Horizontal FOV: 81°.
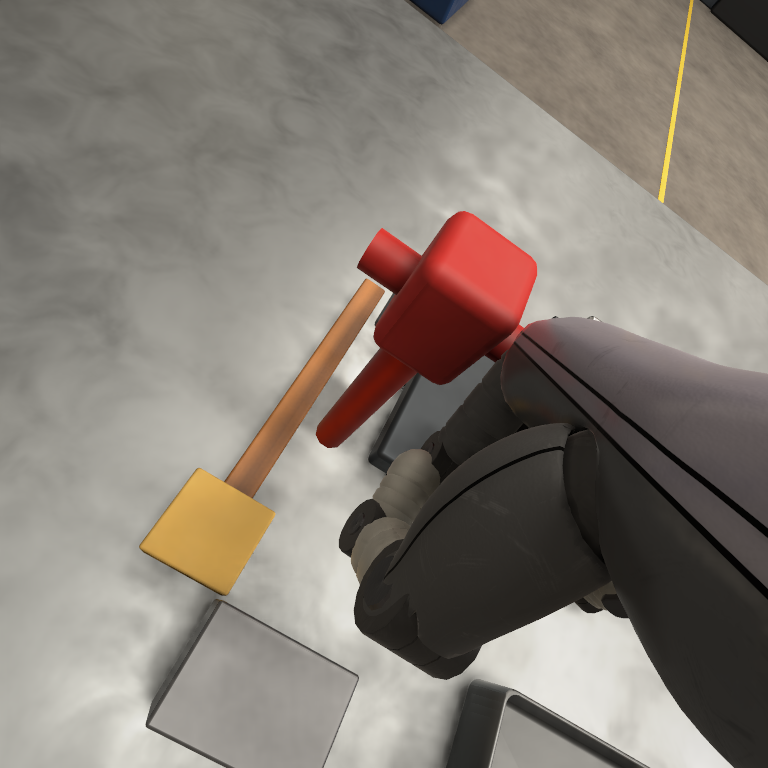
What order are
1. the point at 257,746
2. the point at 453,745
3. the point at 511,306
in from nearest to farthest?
1. the point at 511,306
2. the point at 257,746
3. the point at 453,745

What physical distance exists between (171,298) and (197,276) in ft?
0.10

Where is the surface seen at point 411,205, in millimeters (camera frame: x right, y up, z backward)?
(31, 199, -498)

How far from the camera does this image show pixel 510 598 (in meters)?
0.07

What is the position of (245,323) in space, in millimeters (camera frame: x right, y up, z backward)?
(-113, 49, -364)

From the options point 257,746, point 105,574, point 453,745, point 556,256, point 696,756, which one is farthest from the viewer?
point 556,256

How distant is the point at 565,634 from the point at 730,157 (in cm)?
436.3

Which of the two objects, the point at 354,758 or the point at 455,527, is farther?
the point at 354,758

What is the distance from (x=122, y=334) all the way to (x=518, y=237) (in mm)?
445

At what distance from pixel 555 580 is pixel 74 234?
1.318 ft

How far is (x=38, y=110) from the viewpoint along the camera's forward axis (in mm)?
369

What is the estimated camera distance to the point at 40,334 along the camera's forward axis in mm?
303

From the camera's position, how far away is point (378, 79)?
56.9 centimetres

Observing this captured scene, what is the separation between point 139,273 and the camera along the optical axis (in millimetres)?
347

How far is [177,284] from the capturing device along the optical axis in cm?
35.5

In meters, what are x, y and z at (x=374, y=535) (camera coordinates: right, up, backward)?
(-0.002, -0.039, -0.115)

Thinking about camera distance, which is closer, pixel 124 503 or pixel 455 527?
pixel 455 527

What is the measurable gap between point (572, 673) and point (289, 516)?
0.26 m

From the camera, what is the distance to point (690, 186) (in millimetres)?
2906

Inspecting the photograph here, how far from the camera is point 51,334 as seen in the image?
30.6cm

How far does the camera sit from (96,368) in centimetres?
30.8

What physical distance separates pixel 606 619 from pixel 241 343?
0.39 m
